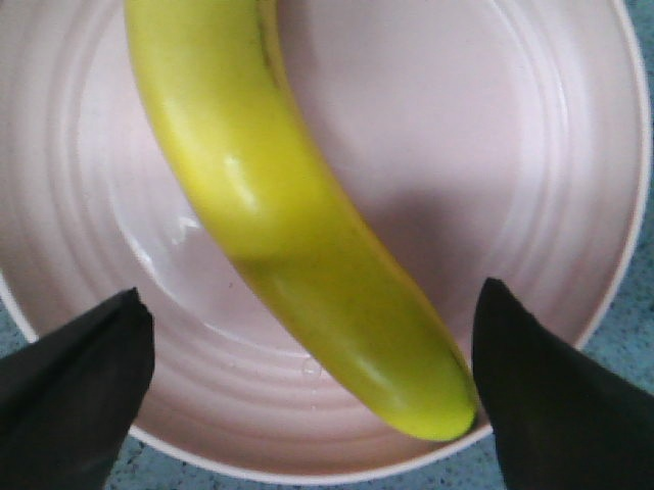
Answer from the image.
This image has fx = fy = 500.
Compute the depth of the plate located at [491, 154] in camera coordinates. In inches, please. Just the number.
=> 6.6
Depth estimate for pixel [557, 198], please. In inches, please. Just the number.
=> 6.6
how far away is pixel [42, 107] from the camera in this shot
In inches, please. Just the number.
=> 5.6
Please compare pixel [348, 295] and pixel [128, 173] and say which is nearer to the camera.
=> pixel [348, 295]
What depth does the camera see pixel [149, 306] at? In inches, please. Just the number.
=> 6.3
What depth would a depth sensor at the camera report for pixel [541, 268]? In inches, please. Just the number.
=> 6.7
